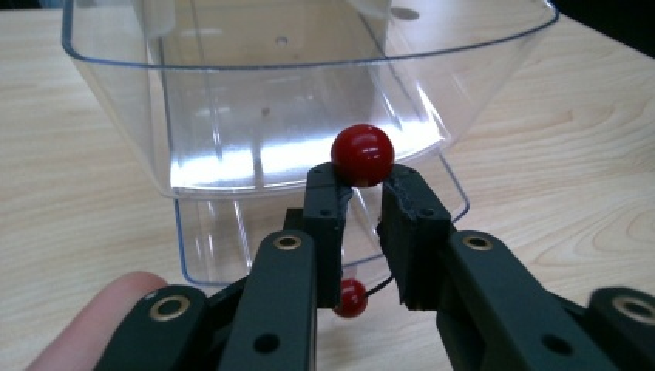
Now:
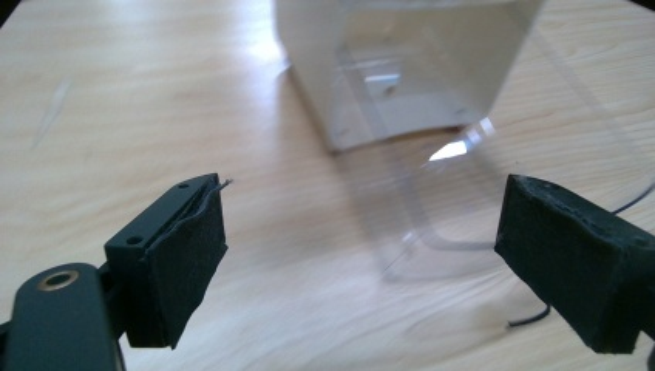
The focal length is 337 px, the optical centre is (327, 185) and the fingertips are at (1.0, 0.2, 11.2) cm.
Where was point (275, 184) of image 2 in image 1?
[134, 203]
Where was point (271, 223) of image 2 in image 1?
[117, 241]
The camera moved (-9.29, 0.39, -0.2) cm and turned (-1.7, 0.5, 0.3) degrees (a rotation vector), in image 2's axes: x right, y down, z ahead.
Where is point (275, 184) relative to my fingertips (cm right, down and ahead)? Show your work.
Match in image 1: (134, 203)
Lens distortion: small
Without the rotation = (134, 203) rotated by (1.7, -0.5, -0.3) degrees = (130, 194)
Parallax in x = 130 - 275 = -145 px
Pixels from centre = 130 - 327 = -197 px
Depth = (focal length × move right - pixels from centre × move ahead) / parallax = (337 × (-9.29) - (-197) × (-0.2)) / (-145) = (-3130.73 - 39.4) / (-145) = -3170.13 / (-145) = 21.9 cm
Right of the camera = (x - centre x) × depth / focal length = (275 - 327) × 21.9 / 337 = -3.4 cm
Down from the camera = (y - centre y) × depth / focal length = (184 - 185) × 21.9 / 337 = -0.1 cm
Offset = (right, down, depth) - fingertips = (-3.4, -0.1, 21.9) - (1.0, 0.2, 11.2) = (-4.4, -0.3, 10.7) cm
Would the fingertips close on that exact spot? no
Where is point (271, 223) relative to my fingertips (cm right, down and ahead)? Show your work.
Match in image 1: (117, 241)
Lens distortion: small
Without the rotation = (117, 241) rotated by (1.7, -0.5, -0.3) degrees = (114, 232)
Parallax in x = 114 - 271 = -157 px
Pixels from centre = 114 - 327 = -213 px
Depth = (focal length × move right - pixels from centre × move ahead) / parallax = (337 × (-9.29) - (-213) × (-0.2)) / (-157) = (-3130.73 - 42.6) / (-157) = -3173.33 / (-157) = 20.2 cm
Right of the camera = (x - centre x) × depth / focal length = (271 - 327) × 20.2 / 337 = -3.4 cm
Down from the camera = (y - centre y) × depth / focal length = (223 - 185) × 20.2 / 337 = 2.3 cm
Offset = (right, down, depth) - fingertips = (-3.4, 2.3, 20.2) - (1.0, 0.2, 11.2) = (-4.4, 2.1, 9.0) cm
Would the fingertips close on that exact spot? no
